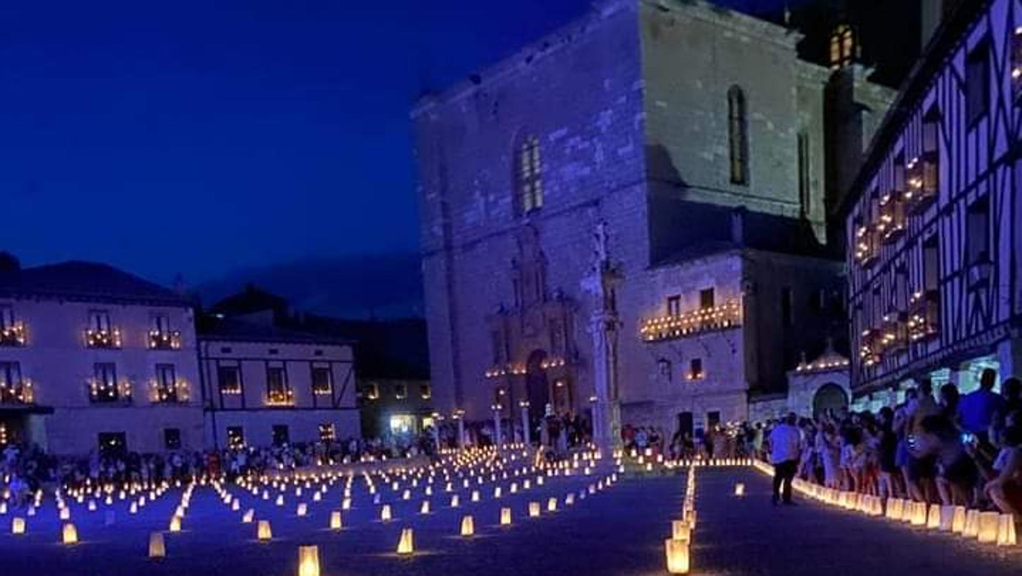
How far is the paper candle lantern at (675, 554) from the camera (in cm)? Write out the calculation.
Edges: (677, 538), (677, 574)
Actual size ≈ 32.1 cm
Size in the image = 574 − 538 = 36 px
Focal length ≈ 1100 px
Distance from the camera = focal length × actual size ÷ size in the image = 1100 × 32.1 ÷ 36 = 980.8 cm
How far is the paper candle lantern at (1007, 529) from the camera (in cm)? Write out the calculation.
Edges: (1008, 513), (1008, 546)
Actual size ≈ 33.2 cm
Size in the image = 546 − 513 = 33 px
Distance from the camera = focal length × actual size ÷ size in the image = 1100 × 33.2 ÷ 33 = 1106.7 cm
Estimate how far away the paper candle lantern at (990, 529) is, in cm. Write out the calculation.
Edges: (989, 511), (989, 543)
Actual size ≈ 32.7 cm
Size in the image = 543 − 511 = 32 px
Distance from the camera = focal length × actual size ÷ size in the image = 1100 × 32.7 ÷ 32 = 1124.1 cm
